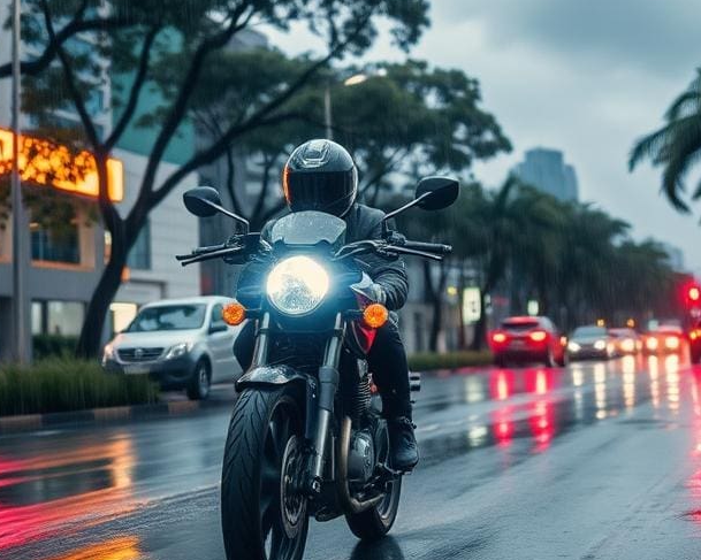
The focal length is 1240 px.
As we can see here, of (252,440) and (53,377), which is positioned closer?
(252,440)

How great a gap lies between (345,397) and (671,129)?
33580mm

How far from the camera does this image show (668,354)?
61211 mm

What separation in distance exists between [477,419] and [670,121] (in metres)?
24.8

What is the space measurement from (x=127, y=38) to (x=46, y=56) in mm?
3600

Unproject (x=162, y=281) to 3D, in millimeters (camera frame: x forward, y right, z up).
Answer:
(52482, -7993, -46)

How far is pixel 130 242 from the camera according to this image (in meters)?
24.7

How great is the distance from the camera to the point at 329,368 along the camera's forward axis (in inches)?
188

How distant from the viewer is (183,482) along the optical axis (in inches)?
342

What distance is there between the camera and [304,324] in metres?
4.89

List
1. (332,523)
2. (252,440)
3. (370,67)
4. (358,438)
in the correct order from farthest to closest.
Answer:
(370,67) > (332,523) > (358,438) > (252,440)

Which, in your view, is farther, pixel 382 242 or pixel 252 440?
pixel 382 242

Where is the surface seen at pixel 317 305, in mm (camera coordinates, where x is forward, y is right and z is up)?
(4781, -129, -98)

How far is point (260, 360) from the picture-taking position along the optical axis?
4833 millimetres

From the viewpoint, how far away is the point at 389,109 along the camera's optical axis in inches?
1405

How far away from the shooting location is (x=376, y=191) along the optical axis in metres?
39.7

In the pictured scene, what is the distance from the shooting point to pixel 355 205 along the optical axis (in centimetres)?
563

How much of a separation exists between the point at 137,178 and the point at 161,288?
15.6 feet

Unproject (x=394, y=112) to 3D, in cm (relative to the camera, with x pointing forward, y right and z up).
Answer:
(3566, 124, 480)

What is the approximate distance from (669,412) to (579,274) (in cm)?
5511

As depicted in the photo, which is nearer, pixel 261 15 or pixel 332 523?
pixel 332 523

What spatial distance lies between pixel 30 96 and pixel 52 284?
18816 millimetres

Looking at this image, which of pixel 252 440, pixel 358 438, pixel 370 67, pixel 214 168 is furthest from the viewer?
pixel 214 168
